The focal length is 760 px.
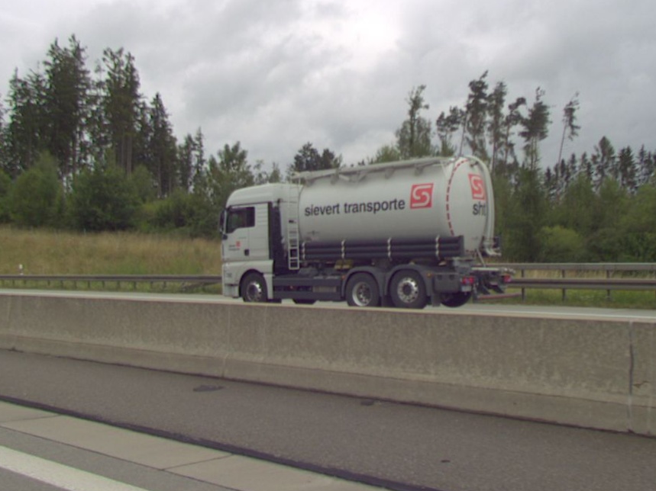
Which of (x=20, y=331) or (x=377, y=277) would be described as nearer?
(x=20, y=331)

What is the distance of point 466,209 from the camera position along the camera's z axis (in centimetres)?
1746

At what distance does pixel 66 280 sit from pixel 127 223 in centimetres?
2652

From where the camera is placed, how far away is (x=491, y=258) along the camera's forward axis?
17887 mm

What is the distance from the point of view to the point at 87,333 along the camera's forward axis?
11139 millimetres

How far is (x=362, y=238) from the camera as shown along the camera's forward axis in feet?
64.1

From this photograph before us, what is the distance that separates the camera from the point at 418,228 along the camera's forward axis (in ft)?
60.6

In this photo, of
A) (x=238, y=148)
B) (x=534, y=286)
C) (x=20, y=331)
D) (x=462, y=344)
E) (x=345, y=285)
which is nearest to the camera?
(x=462, y=344)

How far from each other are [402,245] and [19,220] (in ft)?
214

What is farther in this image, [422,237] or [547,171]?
[422,237]

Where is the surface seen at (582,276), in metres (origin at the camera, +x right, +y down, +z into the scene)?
(5.92, 0.70, 17.88)

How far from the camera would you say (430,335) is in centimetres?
746

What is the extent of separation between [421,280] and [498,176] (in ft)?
10.1

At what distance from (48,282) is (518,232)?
3093 centimetres

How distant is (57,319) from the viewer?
1169cm

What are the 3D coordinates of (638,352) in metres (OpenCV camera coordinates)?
(2.52, 0.84, 6.23)

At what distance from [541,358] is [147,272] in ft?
121

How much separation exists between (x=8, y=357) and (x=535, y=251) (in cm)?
1074

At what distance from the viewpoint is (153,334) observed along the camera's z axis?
10.2 m

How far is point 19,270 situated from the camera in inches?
2052

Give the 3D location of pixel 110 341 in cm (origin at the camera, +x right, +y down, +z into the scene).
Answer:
(-309, 133, 1075)

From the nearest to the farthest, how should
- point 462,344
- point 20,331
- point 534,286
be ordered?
point 462,344, point 20,331, point 534,286

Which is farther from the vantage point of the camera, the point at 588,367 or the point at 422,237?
the point at 422,237
